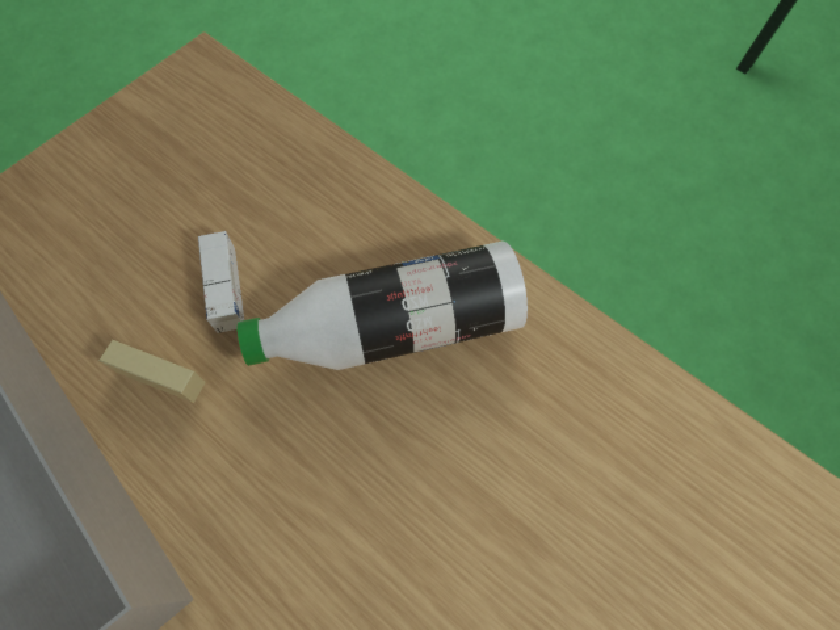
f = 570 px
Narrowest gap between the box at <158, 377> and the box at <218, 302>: 4cm
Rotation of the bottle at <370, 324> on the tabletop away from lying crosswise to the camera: 14°
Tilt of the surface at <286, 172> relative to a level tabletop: 0°
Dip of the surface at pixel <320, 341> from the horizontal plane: 49°
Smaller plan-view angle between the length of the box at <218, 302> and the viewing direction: 17°
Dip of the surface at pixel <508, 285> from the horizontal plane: 24°
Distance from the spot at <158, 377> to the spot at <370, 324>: 14cm
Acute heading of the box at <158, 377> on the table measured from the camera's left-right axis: 21°
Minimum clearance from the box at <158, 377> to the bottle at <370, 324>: 4cm
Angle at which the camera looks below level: 66°
